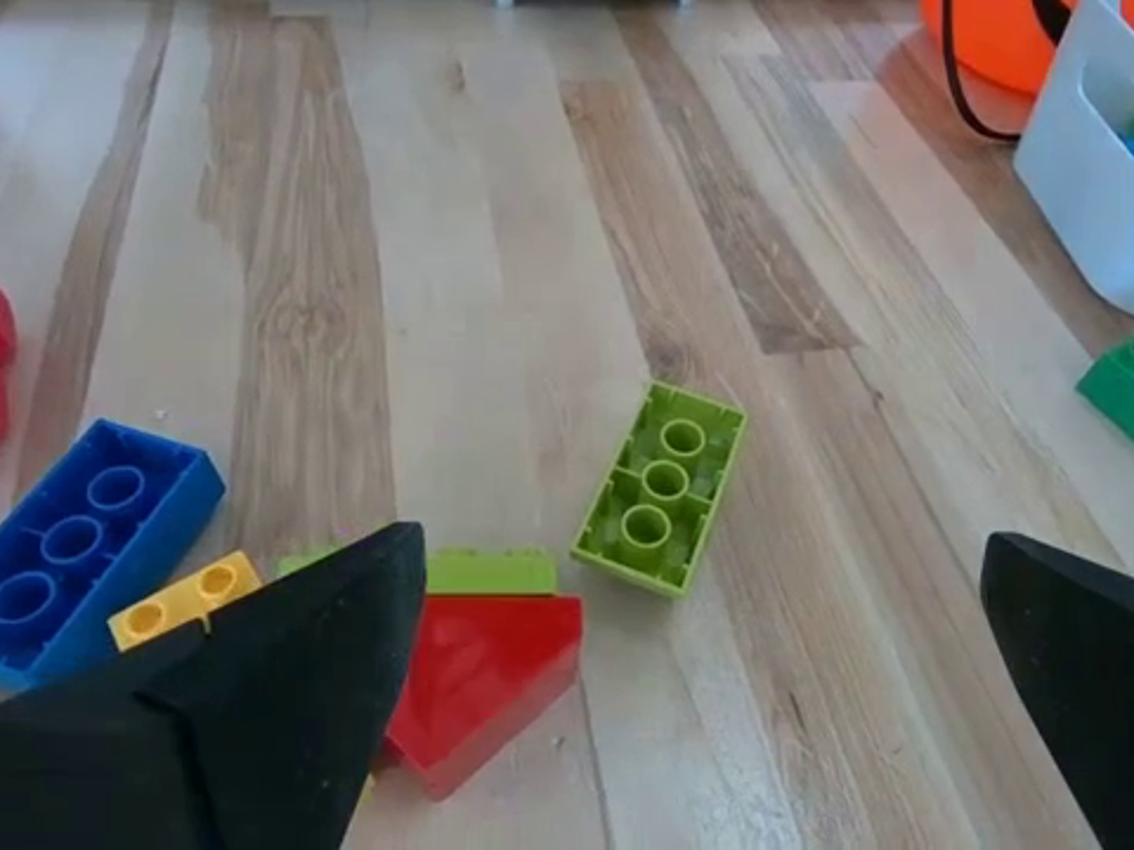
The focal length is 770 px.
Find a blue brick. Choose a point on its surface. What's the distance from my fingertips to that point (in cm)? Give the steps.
Where the fingertips would meet: at (711, 558), depth ≈ 10.9 cm
Blue brick: at (55, 532), depth ≈ 18.6 cm
Forward = object depth − fingertip depth = 18.6 − 10.9 = 7.7 cm
Right of the fingertips ≈ -15.2 cm
Down from the fingertips ≈ 0.7 cm
Straight-line distance = √(forward² + right² + down²) = √(7.7² + (-15.2)² + 0.7²) = 17.1 cm
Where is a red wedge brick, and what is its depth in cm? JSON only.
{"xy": [480, 674], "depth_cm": 16.7}
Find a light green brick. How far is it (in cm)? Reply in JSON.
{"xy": [660, 482], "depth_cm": 21.9}
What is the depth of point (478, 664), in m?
0.169
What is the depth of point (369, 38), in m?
0.382
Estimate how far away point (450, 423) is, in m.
0.245
